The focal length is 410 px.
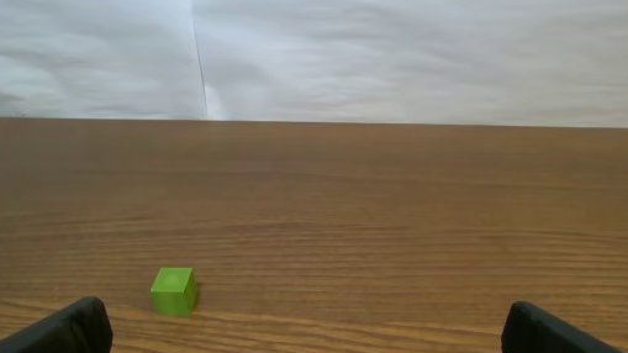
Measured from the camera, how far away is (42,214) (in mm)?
436

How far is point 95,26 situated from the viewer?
0.605 m

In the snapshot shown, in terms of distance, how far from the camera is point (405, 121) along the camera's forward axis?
63.7 cm

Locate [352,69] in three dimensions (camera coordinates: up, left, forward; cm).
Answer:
(15.6, -5.5, 60.5)

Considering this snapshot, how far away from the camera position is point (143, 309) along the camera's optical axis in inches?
12.44

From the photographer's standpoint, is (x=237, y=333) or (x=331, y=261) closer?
(x=237, y=333)

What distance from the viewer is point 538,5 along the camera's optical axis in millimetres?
540

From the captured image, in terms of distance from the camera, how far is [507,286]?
1.091 ft

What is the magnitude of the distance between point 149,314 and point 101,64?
0.476 metres

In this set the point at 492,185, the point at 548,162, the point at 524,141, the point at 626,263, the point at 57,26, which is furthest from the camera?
the point at 57,26

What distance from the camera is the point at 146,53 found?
24.43 inches

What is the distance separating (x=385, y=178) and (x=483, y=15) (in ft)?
0.871

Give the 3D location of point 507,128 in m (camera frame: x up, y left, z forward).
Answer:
(0.069, -0.284, 0.604)

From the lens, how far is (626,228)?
398 mm

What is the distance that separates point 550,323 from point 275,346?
0.765 ft

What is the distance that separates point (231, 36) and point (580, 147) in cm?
50.8

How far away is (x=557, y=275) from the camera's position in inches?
13.46

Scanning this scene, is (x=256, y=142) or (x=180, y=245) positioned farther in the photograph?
(x=256, y=142)

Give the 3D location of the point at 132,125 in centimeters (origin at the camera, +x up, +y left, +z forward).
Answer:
(8.2, 29.3, 64.8)

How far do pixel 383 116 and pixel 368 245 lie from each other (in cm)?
30.4

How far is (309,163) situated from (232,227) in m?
0.155

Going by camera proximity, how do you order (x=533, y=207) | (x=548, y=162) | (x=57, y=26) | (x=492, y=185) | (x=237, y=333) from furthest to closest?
(x=57, y=26) → (x=548, y=162) → (x=492, y=185) → (x=533, y=207) → (x=237, y=333)
